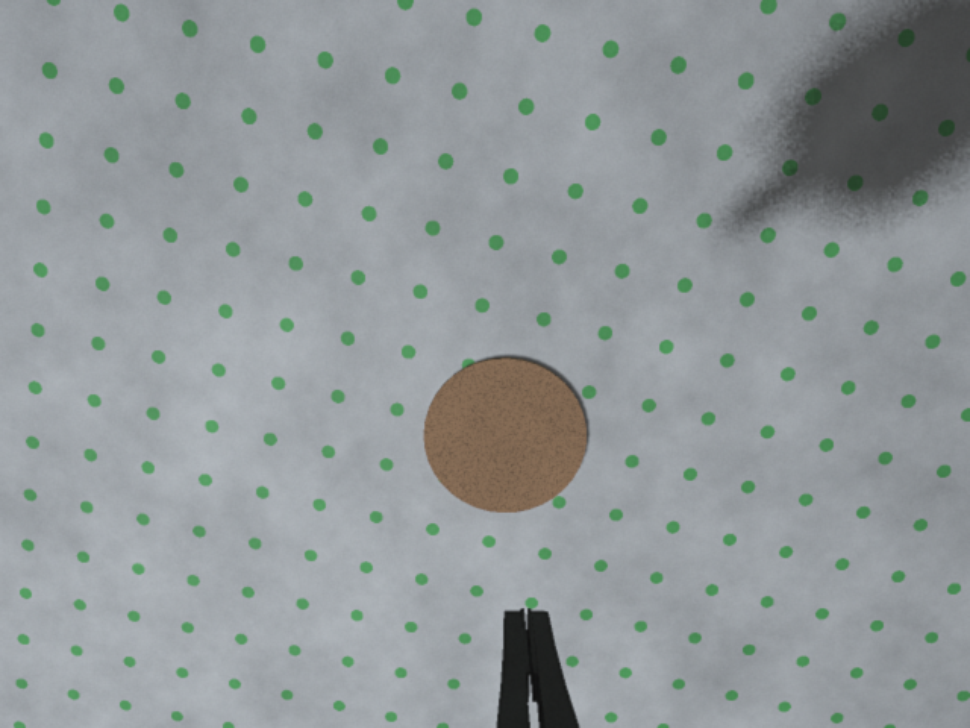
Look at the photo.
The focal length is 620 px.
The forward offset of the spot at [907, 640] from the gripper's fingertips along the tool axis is 22 cm.
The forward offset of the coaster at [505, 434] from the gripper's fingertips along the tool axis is 22 cm.
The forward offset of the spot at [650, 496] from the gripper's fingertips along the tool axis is 22 cm.
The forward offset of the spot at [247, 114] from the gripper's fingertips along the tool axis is 23 cm.
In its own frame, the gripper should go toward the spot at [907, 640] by 27 cm right and 17 cm down.
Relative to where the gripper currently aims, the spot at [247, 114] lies 14 cm left and 16 cm up.
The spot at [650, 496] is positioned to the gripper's right.
